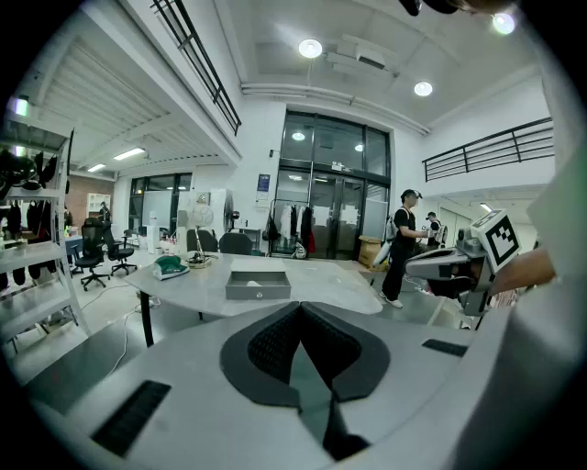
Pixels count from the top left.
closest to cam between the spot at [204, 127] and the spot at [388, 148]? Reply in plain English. The spot at [204, 127] is closer.
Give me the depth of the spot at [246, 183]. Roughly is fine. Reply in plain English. The spot at [246, 183] sits about 11 feet away.
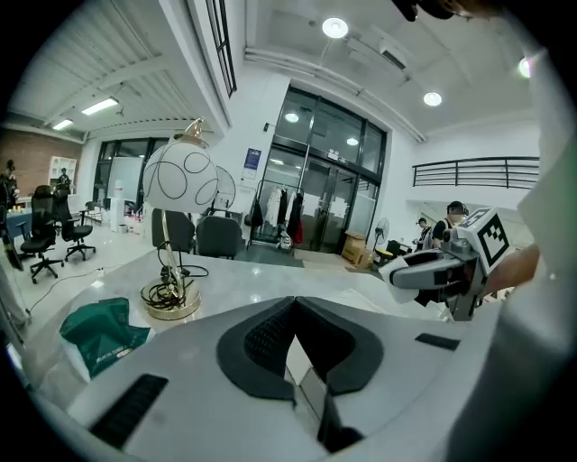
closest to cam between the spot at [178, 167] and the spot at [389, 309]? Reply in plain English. The spot at [178, 167] is closer.
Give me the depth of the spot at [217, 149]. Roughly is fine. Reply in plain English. The spot at [217, 149] sits about 8 feet away.
